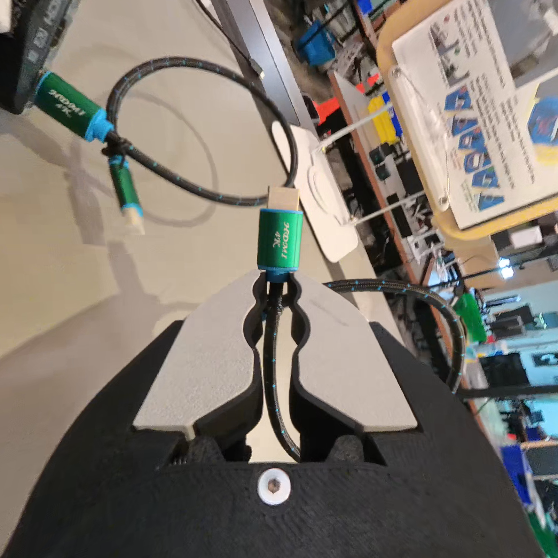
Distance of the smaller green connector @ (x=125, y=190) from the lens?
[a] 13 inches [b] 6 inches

[b] 6 inches

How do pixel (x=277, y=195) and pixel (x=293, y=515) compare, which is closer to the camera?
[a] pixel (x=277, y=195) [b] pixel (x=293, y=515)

[b] pixel (x=293, y=515)

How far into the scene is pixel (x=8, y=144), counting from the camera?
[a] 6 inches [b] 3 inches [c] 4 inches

[a] 6 inches

